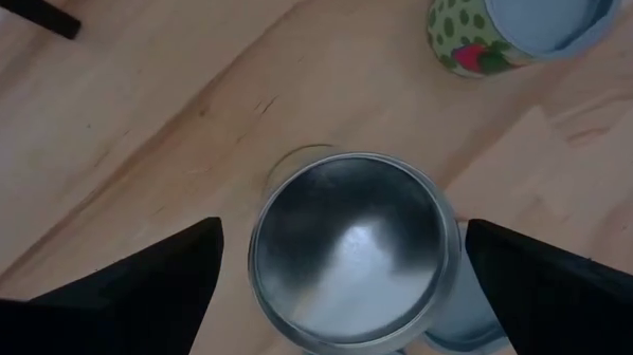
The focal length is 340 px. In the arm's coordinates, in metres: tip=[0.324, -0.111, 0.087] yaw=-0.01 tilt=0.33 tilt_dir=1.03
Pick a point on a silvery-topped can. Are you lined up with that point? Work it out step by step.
Silvery-topped can: pixel (504, 25)
Where the gripper would land: (339, 225)
Error right in the image ≈ 0.078 m
Error up in the image ≈ 0.082 m
Image right, in the arm's axes = (cos(yaw), sin(yaw)) = (cos(-0.01), sin(-0.01)) = (1.000, -0.010)
Image up, in the arm's axes = (-sin(yaw), cos(yaw)) = (0.010, 1.000)
Move = error right · image right + error up · image up = 0.078 · (1.000, -0.010) + 0.082 · (0.010, 1.000) = (0.079, 0.081) m
Goal = tip + move = (0.324, -0.111) + (0.079, 0.081) = (0.403, -0.030) m
Length of the move = √(0.079² + 0.081²) = 0.113 m
Lined up (within 0.02 m)? 0.113 ≥ 0.02, so no
